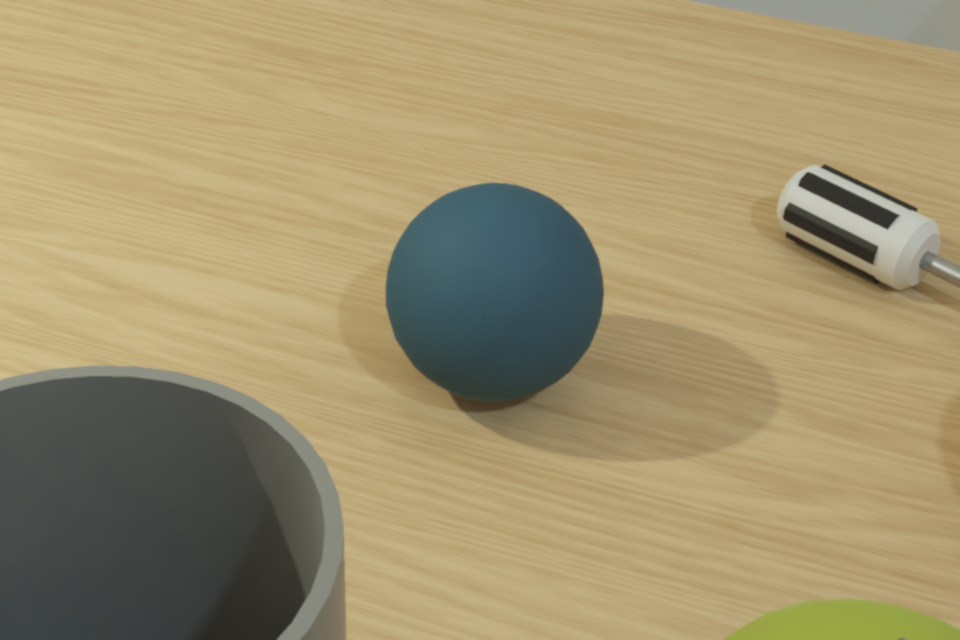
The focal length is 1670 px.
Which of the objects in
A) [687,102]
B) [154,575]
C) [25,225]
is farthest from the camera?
[687,102]

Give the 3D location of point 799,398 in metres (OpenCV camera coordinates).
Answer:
(0.088, 0.022, 0.461)

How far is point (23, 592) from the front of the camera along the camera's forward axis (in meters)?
0.325

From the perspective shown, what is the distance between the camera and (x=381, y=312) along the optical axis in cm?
48.5

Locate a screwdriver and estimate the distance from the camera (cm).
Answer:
[862, 228], 49.4 cm

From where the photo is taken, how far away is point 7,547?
31.6 cm

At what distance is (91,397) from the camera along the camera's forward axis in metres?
0.303

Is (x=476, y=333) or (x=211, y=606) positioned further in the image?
(x=476, y=333)

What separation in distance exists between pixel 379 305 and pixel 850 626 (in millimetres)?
220

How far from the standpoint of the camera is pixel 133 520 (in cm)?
32.2

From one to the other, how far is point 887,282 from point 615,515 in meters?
0.129

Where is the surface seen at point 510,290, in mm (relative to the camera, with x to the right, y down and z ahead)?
(8, -7, 417)

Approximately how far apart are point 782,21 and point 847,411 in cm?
22.9

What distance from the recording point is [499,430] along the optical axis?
446mm

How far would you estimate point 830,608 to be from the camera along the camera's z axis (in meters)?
0.307

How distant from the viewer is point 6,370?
18.07 inches

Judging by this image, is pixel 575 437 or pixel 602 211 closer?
pixel 575 437

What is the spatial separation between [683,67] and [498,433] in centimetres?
21.4
